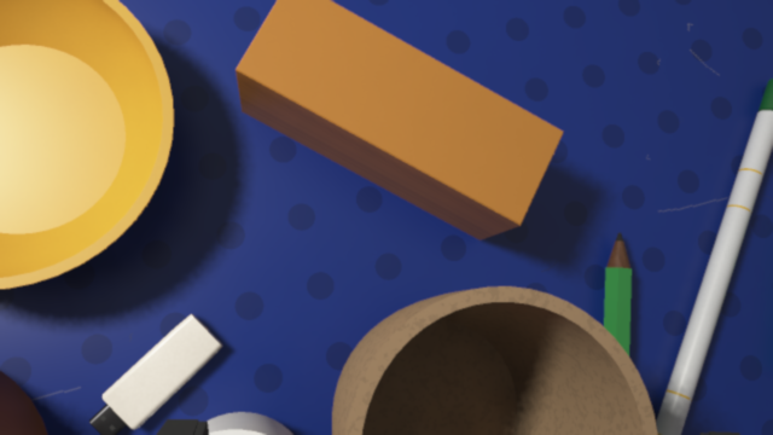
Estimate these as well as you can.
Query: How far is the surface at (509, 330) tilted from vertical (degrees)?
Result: Approximately 5 deg
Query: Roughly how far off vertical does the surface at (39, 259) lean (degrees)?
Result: Approximately 35 deg
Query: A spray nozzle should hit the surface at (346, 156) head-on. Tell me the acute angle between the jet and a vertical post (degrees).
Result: Approximately 90 deg
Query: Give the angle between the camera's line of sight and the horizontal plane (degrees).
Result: Approximately 77 deg
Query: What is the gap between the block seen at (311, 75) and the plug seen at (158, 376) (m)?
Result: Approximately 0.06m
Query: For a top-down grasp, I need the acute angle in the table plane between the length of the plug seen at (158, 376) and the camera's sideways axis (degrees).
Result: Approximately 45 deg
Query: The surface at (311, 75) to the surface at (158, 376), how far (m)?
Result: Approximately 0.09m
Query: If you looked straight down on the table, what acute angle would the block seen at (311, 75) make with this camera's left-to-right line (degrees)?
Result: Approximately 27 deg
